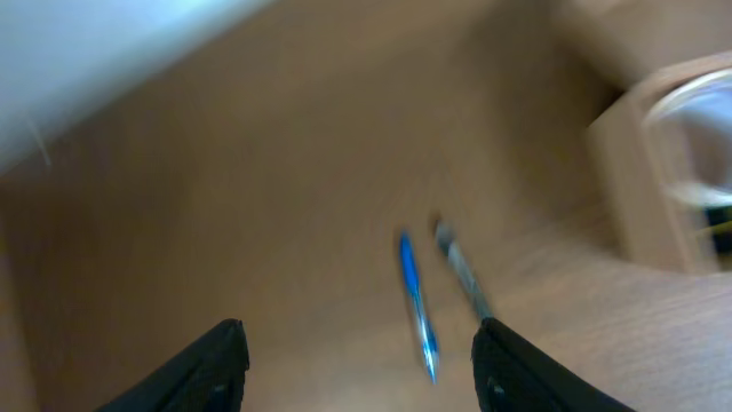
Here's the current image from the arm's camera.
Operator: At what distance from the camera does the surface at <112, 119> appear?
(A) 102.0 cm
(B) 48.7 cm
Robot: (B)
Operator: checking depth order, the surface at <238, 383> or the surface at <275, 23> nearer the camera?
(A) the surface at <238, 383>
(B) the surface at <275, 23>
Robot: (A)
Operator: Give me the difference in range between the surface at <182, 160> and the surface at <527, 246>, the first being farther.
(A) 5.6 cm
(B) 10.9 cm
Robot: (B)
